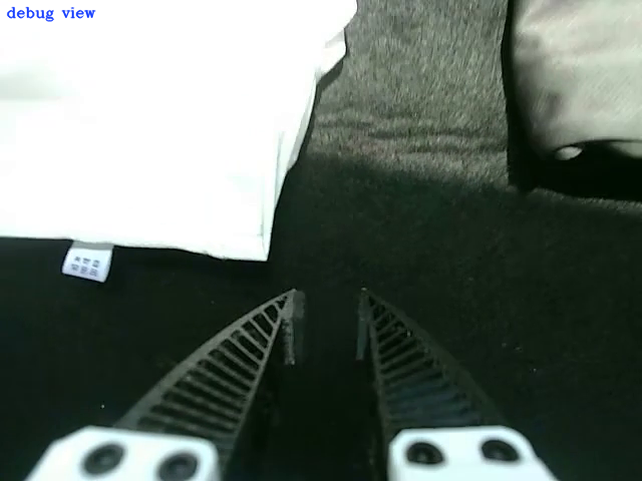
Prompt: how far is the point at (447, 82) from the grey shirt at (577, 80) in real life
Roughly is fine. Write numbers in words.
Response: Forty-three millimetres.

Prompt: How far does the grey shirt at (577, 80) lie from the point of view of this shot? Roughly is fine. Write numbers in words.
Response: One hundred fifty-one millimetres.

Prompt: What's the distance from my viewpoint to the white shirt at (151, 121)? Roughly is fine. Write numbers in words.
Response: One hundred sixty-seven millimetres.

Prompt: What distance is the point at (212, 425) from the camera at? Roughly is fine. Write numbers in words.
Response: Eighty-five millimetres.

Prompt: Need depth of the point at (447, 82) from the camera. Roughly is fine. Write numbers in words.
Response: One hundred seventy-three millimetres.

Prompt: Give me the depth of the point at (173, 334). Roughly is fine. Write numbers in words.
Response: One hundred eighty-one millimetres.

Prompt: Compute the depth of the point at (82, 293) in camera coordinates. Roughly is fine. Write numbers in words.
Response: One hundred seventy-eight millimetres.

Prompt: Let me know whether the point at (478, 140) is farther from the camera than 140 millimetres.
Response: Yes.

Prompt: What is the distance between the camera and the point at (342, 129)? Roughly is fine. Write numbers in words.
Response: One hundred seventy-four millimetres.

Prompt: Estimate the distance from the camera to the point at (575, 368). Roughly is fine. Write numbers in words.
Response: One hundred ninety-two millimetres.

